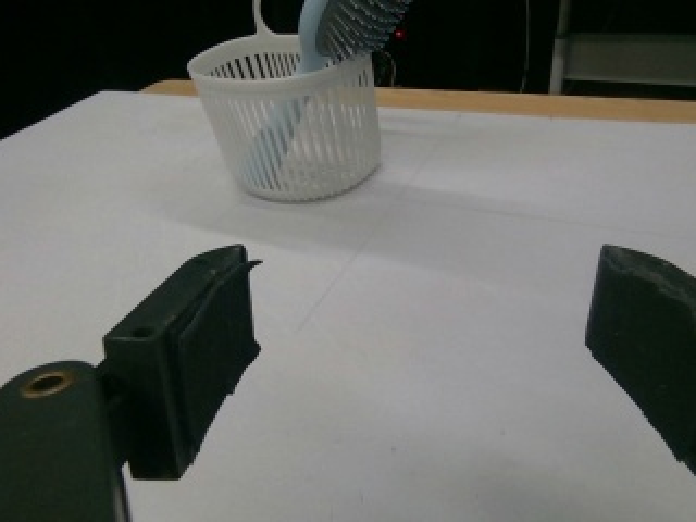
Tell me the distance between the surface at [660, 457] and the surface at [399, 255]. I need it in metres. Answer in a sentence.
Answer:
The actual distance between the surface at [660, 457] and the surface at [399, 255] is close to 0.16m.
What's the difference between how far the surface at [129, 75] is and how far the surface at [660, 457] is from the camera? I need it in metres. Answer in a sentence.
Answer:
Subtracting the depth of the surface at [660, 457] from that of the surface at [129, 75] gives 1.29m.
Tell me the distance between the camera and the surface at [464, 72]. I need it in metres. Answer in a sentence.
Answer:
The distance from the camera to the surface at [464, 72] is 1.61m.
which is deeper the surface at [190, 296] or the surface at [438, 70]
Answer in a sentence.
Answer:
Of the surface at [190, 296] and the surface at [438, 70], the more remote from the camera is the surface at [438, 70].
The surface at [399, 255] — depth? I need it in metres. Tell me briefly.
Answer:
The camera is separated from the surface at [399, 255] by 0.29m.
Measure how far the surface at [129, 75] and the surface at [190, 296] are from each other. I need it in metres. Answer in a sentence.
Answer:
distance from the surface at [129, 75] to the surface at [190, 296] is roughly 1.62m
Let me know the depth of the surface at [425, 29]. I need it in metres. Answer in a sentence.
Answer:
In this image, the depth of the surface at [425, 29] is roughly 1.58m.
